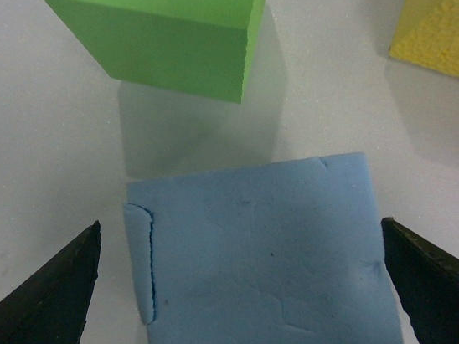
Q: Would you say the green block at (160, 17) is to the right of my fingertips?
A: No.
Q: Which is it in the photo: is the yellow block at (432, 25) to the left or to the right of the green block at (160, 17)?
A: Right.
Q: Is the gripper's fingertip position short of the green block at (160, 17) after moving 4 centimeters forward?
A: No.
